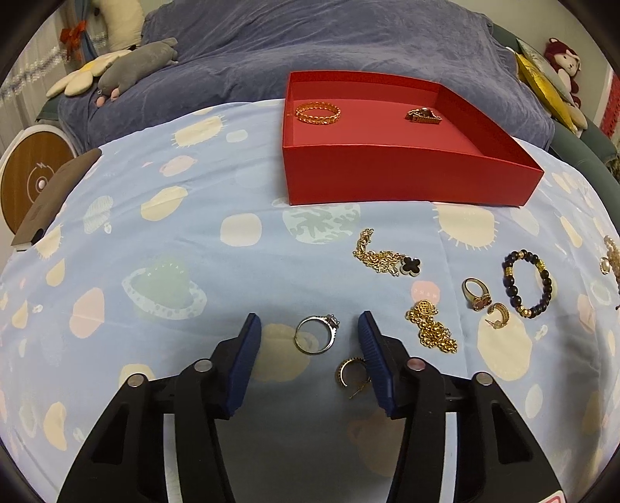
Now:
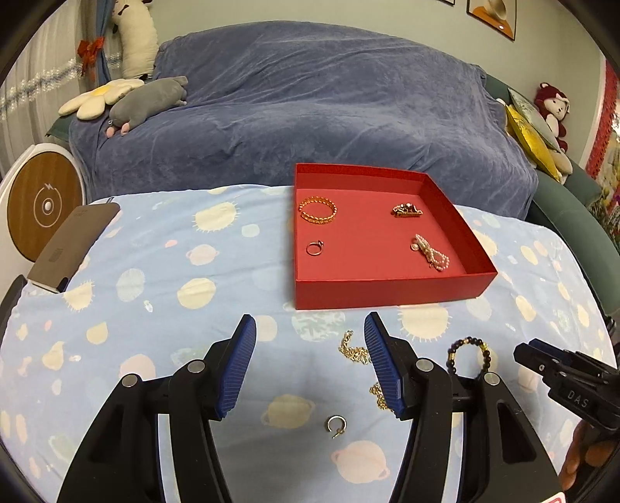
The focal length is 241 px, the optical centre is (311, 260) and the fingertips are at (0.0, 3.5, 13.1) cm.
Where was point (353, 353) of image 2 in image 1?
[375, 260]
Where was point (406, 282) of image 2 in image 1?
[438, 154]
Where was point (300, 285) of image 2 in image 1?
[291, 155]
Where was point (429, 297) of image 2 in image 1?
[467, 195]
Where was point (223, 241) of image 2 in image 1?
[203, 150]
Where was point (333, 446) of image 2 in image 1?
[351, 413]
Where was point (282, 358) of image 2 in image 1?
[269, 268]
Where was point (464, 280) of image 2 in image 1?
[509, 171]
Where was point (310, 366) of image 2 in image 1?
[311, 280]
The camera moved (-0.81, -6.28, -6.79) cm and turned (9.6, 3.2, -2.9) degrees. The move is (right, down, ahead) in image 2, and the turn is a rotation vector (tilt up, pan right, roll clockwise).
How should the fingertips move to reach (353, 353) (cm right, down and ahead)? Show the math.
Match in image 1: (375, 260)
Lens distortion: too large to triangulate
Depth by eye ≈ 21.4 cm
Right of the camera ≈ 4.0 cm
Down from the camera ≈ 8.9 cm
Offset = (right, down, depth) - fingertips = (4.0, 8.9, 21.4) - (0.0, 3.5, 13.1) = (4.0, 5.4, 8.3) cm
If I closed now, would that point be between the fingertips? no
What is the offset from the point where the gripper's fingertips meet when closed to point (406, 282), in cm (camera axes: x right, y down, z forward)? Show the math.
Match in image 1: (438, 154)
Lens distortion: too large to triangulate
Depth by eye ≈ 21.7 cm
Right of the camera ≈ 9.1 cm
Down from the camera ≈ 2.1 cm
Offset = (right, down, depth) - fingertips = (9.1, 2.1, 21.7) - (0.0, 3.5, 13.1) = (9.1, -1.4, 8.6) cm
If I closed now, would that point be between the fingertips? no
